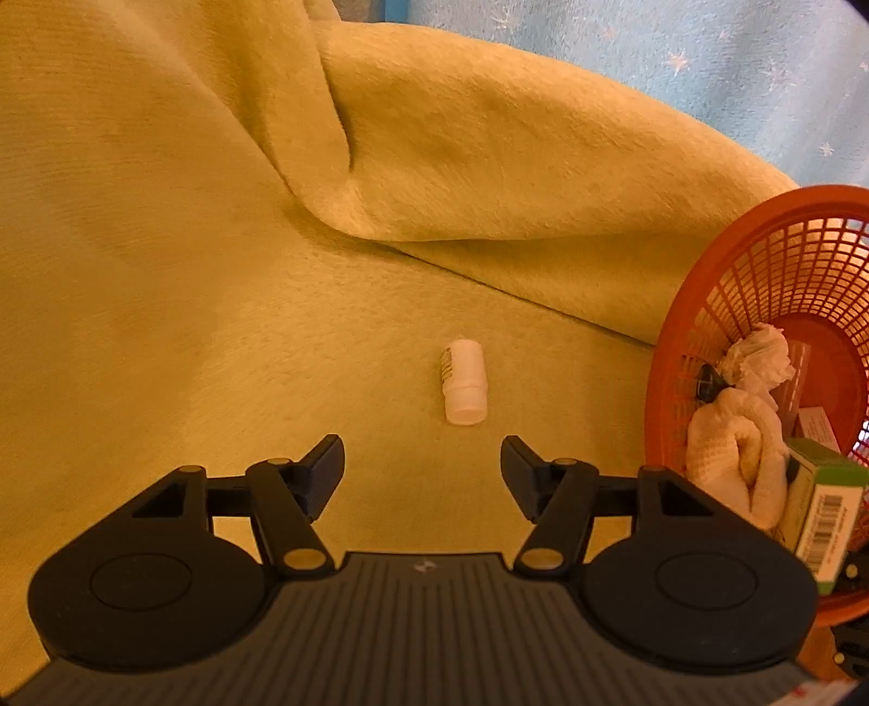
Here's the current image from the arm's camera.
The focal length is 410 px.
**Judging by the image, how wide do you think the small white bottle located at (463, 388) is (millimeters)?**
28 mm, roughly.

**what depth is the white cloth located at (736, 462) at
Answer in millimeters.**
Looks like 160 mm.

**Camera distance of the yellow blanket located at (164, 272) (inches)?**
7.0 in.

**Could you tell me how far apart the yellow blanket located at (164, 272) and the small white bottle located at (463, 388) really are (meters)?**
I'd say 0.182 m.

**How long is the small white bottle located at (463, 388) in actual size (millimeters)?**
My estimate is 54 mm.

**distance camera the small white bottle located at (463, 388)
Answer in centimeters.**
It's roughly 23.8 cm from the lens.

